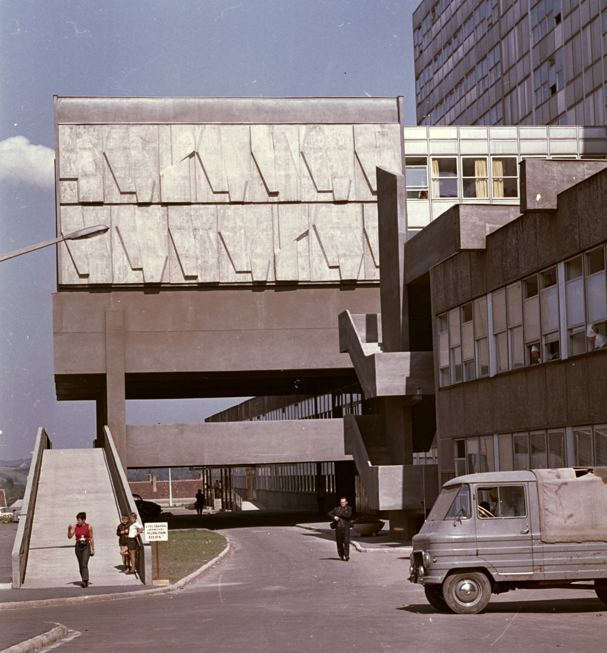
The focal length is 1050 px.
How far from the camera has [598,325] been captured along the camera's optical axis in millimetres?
23672

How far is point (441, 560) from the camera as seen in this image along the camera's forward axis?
54.7 ft

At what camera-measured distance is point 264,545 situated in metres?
38.4

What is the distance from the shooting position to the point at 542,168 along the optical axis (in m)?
26.2

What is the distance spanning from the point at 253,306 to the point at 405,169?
10490 mm

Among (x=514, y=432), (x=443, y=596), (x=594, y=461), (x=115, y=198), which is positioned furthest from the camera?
(x=115, y=198)

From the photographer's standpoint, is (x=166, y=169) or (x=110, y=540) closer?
(x=110, y=540)

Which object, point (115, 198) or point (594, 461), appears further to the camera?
point (115, 198)

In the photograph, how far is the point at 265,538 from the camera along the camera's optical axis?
4284 centimetres

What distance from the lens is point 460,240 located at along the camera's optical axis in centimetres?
2986

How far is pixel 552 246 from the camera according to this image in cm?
2583

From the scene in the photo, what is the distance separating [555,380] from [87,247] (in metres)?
31.5

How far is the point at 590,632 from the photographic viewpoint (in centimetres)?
1376

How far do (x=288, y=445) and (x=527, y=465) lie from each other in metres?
24.1

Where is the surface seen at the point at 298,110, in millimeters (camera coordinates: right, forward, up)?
(-240, 53531, 11016)

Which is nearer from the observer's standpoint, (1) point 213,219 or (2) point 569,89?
(1) point 213,219

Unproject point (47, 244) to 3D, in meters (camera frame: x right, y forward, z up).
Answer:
(-4.95, 20.25, 1.59)

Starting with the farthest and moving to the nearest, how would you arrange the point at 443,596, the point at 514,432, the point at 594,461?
the point at 514,432 > the point at 594,461 > the point at 443,596

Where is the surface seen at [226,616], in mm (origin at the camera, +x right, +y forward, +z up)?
(-1253, 16984, -4692)

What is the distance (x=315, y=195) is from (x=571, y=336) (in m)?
29.7

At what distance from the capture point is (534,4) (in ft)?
236

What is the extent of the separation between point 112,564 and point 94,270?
2618 centimetres

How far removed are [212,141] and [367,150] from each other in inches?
312
